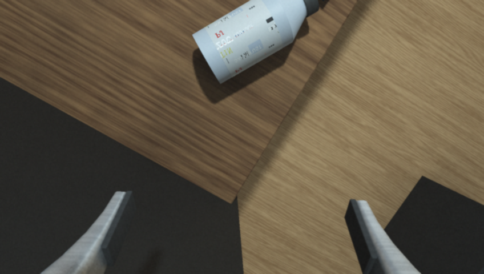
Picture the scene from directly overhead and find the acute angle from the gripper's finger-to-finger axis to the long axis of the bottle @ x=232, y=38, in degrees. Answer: 32
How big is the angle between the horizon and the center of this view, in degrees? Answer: 79
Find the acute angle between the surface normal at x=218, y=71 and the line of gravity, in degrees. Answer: 37
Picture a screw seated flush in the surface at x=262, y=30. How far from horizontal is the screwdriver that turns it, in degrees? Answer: 80
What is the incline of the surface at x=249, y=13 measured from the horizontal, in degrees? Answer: 32
